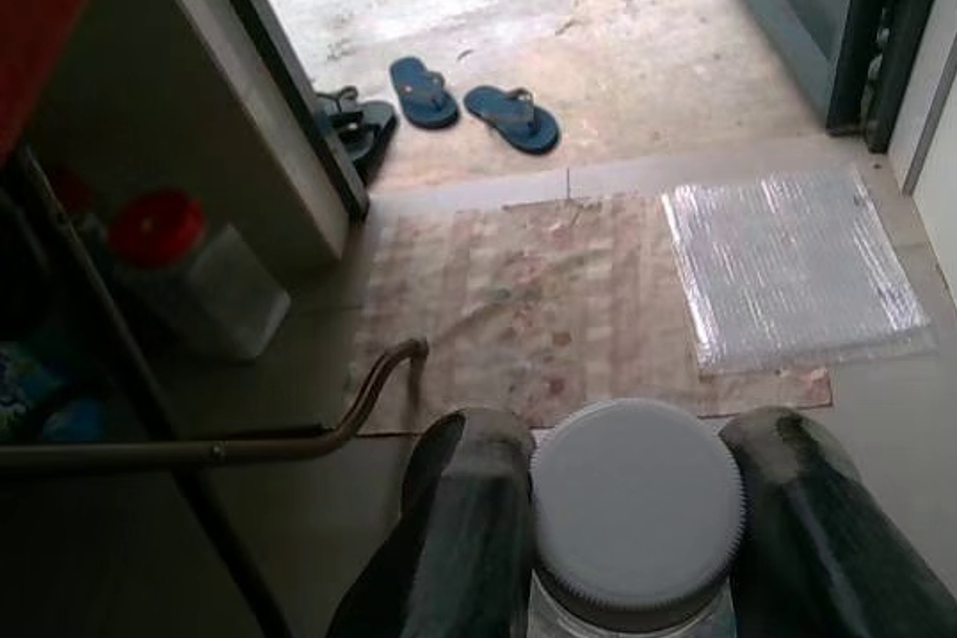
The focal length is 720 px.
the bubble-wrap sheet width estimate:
29 centimeters
